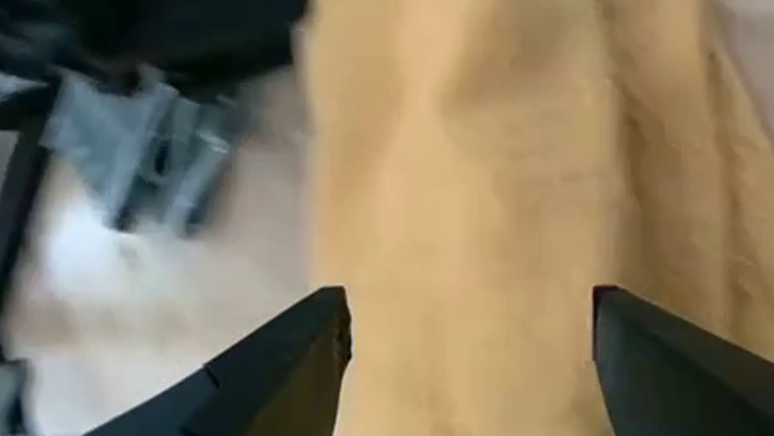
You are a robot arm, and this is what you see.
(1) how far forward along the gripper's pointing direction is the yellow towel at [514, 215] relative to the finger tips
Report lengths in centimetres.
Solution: roughly 6.7 cm
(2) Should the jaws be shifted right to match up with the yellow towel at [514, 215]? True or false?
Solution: true
